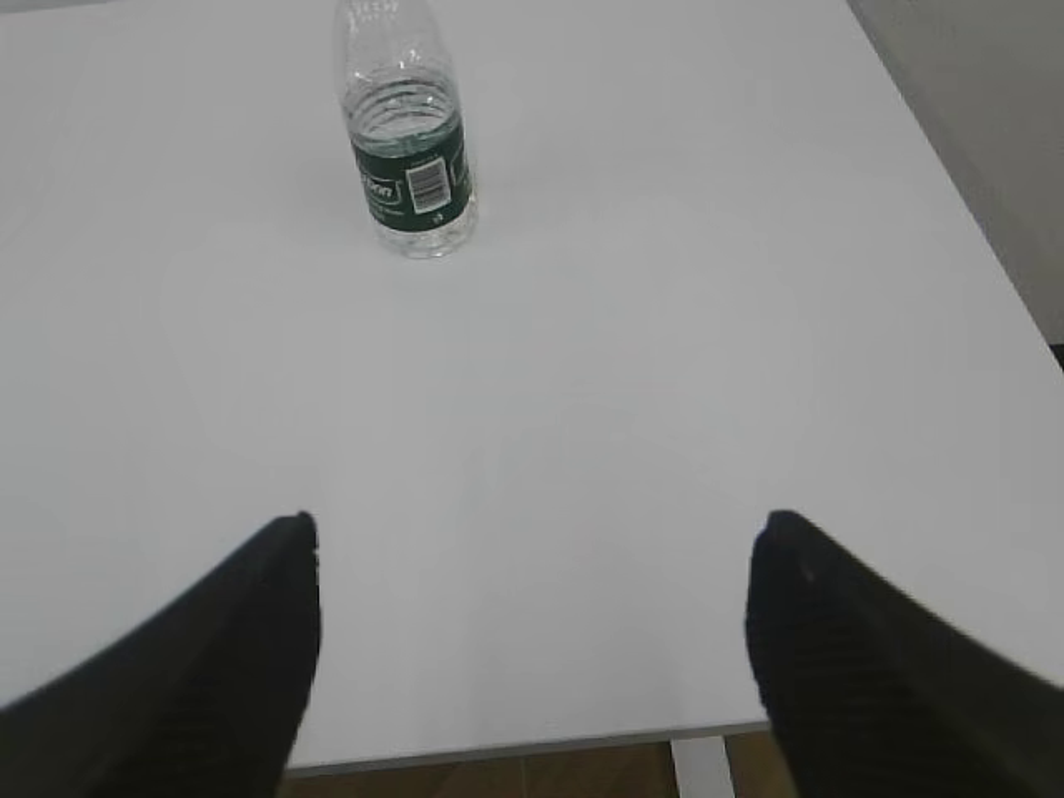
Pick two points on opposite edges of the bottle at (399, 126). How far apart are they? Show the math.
True span ~ 5.7 cm
Endpoints: (348, 135), (461, 116)
Apparent span = sqrt((461 - 348)**2 + (135 - 116)**2) = 115 px
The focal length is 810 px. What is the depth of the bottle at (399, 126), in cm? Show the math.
Depth = focal length * true span / apparent span = 810 * 5.7 / 115 = 40.1 cm
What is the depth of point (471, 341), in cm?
43.1
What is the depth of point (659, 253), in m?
0.46
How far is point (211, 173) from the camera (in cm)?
51.8
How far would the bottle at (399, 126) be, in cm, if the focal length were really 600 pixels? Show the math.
Depth = focal length * true span / apparent span = 600 * 5.7 / 115 = 29.7 cm
